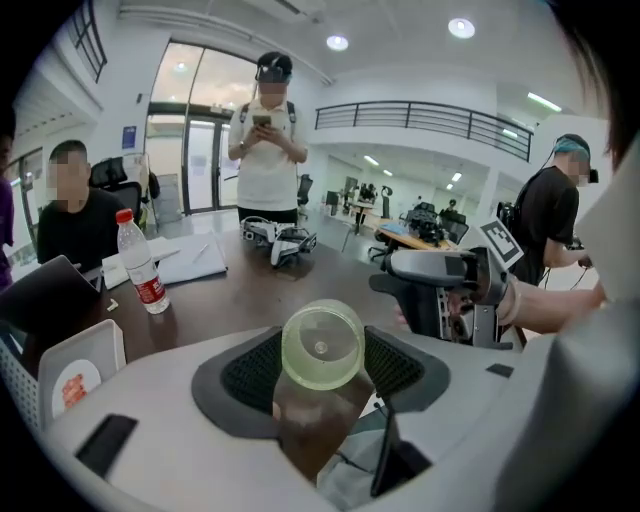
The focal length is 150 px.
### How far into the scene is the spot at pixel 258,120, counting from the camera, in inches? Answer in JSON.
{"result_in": 18.0}

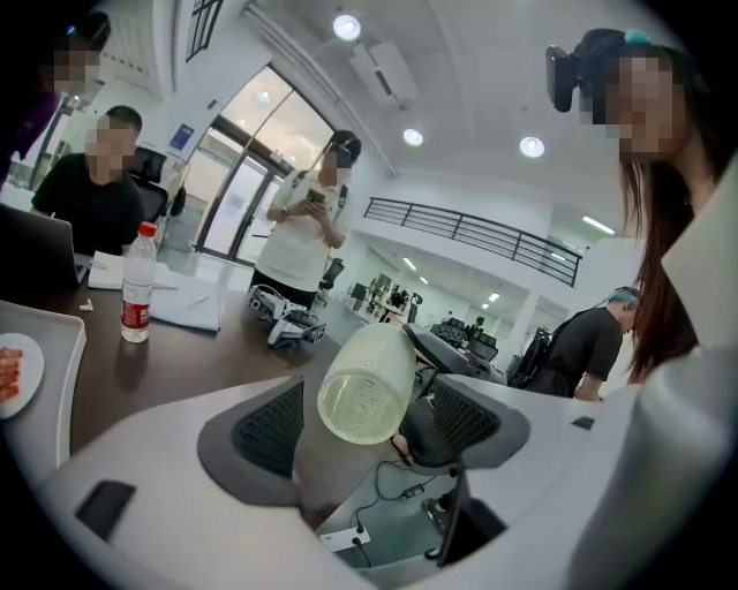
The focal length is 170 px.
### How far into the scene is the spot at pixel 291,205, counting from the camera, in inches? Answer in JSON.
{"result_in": 27.5}

